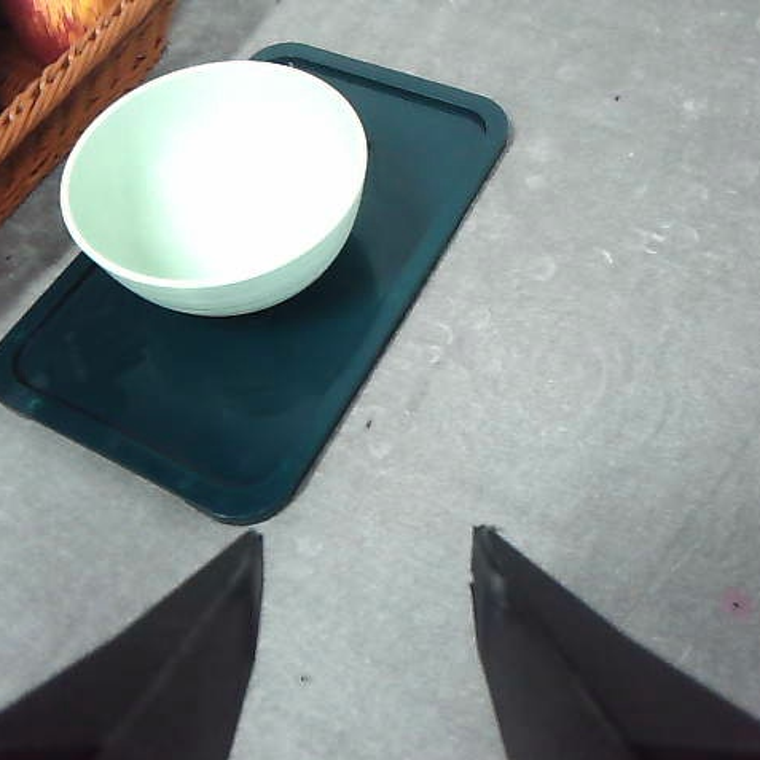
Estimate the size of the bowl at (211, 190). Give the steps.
Physical span ≈ 12.9 cm
Edges: (70, 155), (356, 213)
Span in the image = √((356 - 70)² + (213 - 155)²) = 292 px
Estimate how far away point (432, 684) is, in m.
0.265
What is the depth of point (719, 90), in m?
0.401
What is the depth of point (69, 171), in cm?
30.9
